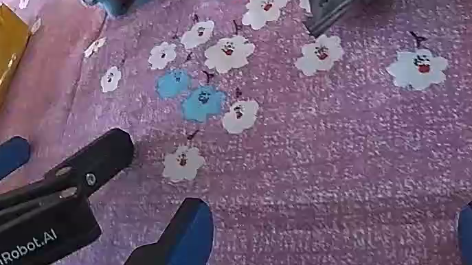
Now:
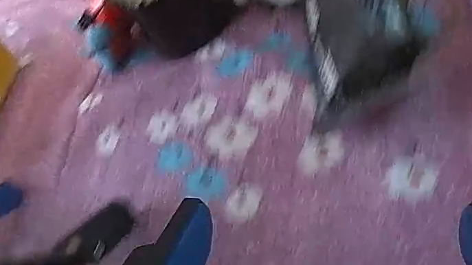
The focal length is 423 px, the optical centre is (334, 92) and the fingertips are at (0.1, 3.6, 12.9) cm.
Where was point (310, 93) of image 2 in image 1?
out of view
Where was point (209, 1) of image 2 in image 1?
out of view
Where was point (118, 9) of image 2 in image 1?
out of view
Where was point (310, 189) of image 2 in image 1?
[308, 95]
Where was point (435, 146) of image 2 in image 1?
[442, 36]
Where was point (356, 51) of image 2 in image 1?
out of view
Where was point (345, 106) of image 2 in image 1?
[338, 0]
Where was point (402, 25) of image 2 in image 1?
out of view
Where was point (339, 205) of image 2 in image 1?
[340, 108]
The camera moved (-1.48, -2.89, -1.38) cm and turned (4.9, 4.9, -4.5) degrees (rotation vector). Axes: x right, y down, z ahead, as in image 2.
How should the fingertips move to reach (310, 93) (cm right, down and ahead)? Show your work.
Match in image 1: out of view, so can't triangulate
Depth ≈ 21.3 cm
Right of the camera = (x - centre x) * depth / focal length = (310 - 334) * 21.3 / 423 = -1.2 cm
Down from the camera = (y - centre y) * depth / focal length = (93 - 92) * 21.3 / 423 = 0.1 cm
Offset = (right, down, depth) - fingertips = (-1.2, 0.1, 21.3) - (0.1, 3.6, 12.9) = (-1.3, -3.5, 8.4) cm
If I closed now, would that point be between the fingertips? no
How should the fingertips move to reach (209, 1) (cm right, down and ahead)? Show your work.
Match in image 1: out of view, so can't triangulate
Depth ≈ 24.6 cm
Right of the camera ≈ -7.6 cm
Down from the camera ≈ -5.6 cm
Offset = (right, down, depth) - fingertips = (-7.6, -5.6, 24.6) - (0.1, 3.6, 12.9) = (-7.7, -9.2, 11.7) cm
If I closed now, would that point be between the fingertips? no
